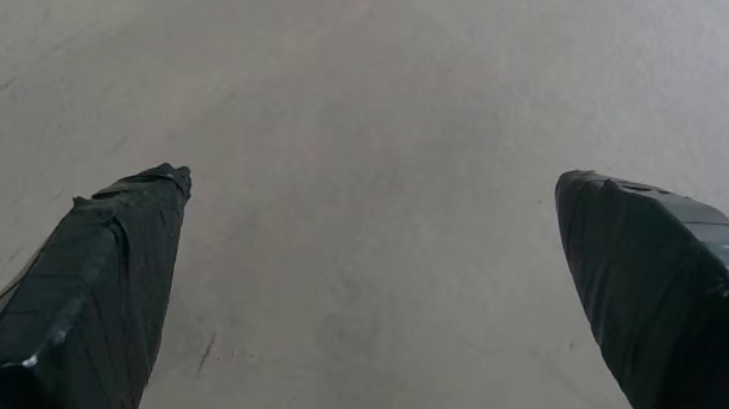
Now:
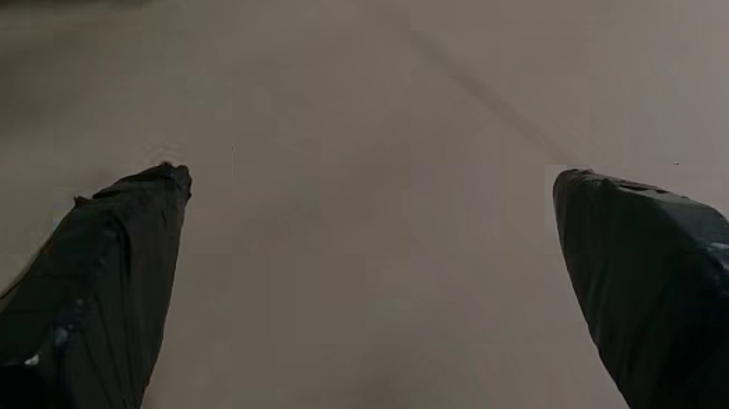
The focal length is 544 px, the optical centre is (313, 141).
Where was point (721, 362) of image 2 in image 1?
on the gripper
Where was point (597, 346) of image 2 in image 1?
on the gripper
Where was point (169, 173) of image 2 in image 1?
on the gripper
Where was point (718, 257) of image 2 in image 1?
on the gripper
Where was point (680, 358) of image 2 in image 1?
on the gripper
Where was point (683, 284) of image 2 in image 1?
on the gripper
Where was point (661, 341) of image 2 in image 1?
on the gripper
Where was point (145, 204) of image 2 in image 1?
on the gripper
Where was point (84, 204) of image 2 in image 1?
on the gripper
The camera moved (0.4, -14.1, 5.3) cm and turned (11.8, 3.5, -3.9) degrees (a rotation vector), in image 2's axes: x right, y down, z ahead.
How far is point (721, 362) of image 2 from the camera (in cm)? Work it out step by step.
Match in image 1: it moves with the camera, so can't triangulate
Depth by eye ≈ 6.1 cm
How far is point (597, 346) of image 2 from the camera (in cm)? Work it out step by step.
Match in image 1: it moves with the camera, so can't triangulate
Depth by eye ≈ 8.9 cm
